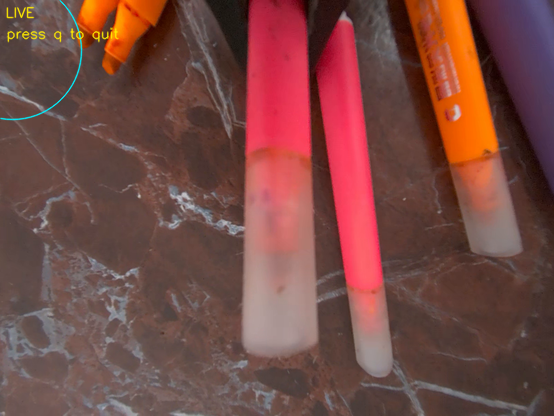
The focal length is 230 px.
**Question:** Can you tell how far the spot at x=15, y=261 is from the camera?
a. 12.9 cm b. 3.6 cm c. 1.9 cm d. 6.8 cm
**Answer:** a

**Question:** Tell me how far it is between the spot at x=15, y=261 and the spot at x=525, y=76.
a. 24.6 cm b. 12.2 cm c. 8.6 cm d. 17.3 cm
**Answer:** a

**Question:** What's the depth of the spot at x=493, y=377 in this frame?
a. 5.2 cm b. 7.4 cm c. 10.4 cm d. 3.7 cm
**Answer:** c

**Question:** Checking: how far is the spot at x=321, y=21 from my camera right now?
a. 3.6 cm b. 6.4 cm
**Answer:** b

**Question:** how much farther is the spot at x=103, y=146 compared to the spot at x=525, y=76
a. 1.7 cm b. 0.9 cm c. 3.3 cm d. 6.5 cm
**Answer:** c

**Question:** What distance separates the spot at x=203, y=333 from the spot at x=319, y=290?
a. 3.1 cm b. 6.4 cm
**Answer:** b

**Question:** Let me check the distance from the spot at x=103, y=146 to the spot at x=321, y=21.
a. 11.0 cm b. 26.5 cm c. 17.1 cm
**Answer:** a

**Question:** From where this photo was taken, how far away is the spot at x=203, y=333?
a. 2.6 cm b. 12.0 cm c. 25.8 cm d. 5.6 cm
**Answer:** b

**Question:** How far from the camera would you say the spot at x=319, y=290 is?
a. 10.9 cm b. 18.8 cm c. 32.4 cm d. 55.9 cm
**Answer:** a

